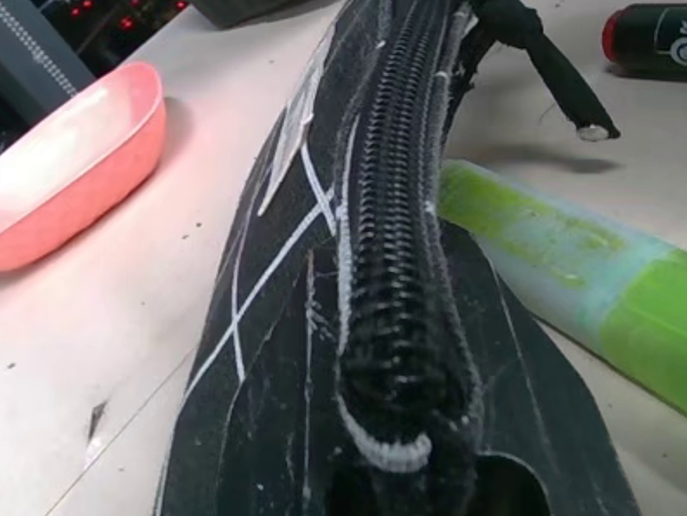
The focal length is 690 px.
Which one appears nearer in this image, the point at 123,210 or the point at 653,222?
the point at 653,222

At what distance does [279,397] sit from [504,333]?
2.3 cm

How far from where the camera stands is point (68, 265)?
328mm

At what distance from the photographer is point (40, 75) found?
73.8 centimetres

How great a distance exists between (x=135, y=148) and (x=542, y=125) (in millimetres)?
201

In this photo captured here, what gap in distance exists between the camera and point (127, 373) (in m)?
0.225

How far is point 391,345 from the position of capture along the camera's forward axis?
2.47 inches

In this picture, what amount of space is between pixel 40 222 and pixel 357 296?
11.35 inches

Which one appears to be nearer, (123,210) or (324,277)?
(324,277)

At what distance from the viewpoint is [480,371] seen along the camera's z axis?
66 mm

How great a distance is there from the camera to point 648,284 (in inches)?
4.89

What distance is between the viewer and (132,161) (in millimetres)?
325

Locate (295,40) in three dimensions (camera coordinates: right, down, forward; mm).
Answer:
(-29, -129, 399)

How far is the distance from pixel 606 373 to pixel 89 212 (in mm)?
265

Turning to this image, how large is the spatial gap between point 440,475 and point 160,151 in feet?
1.024

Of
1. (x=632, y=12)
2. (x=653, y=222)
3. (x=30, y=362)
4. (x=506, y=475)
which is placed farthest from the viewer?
(x=30, y=362)

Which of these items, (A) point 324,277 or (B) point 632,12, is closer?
(A) point 324,277

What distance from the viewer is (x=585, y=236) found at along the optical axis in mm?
142

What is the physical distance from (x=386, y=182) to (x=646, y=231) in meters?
0.098

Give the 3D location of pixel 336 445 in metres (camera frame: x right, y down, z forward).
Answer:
(-0.001, 0.016, 0.062)

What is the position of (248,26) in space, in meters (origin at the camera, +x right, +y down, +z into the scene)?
(-0.069, -0.167, 0.486)

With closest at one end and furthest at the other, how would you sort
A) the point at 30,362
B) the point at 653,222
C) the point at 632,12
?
the point at 653,222 → the point at 632,12 → the point at 30,362

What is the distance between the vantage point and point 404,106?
0.279 feet
